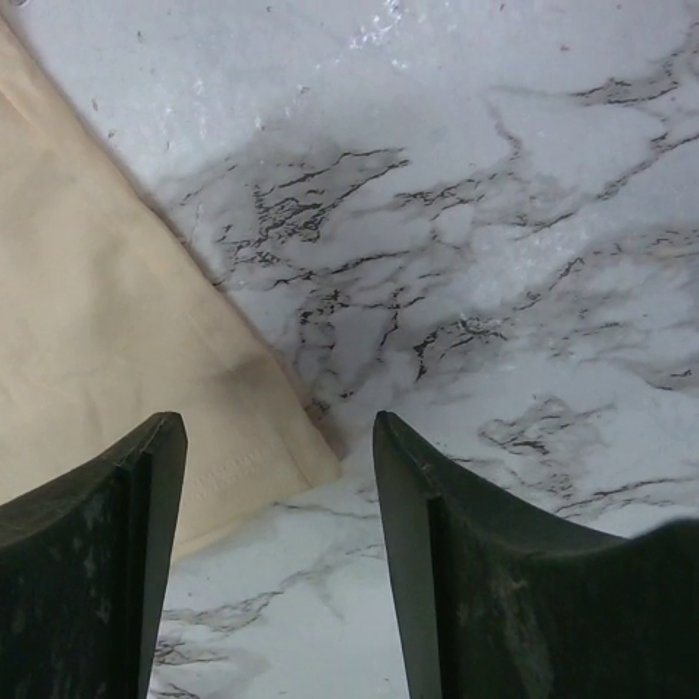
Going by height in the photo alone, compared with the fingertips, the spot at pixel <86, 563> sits lower.
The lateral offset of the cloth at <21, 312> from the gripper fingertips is 78 mm to the left.
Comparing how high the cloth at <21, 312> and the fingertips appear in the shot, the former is higher.
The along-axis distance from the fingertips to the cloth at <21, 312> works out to 39 mm.
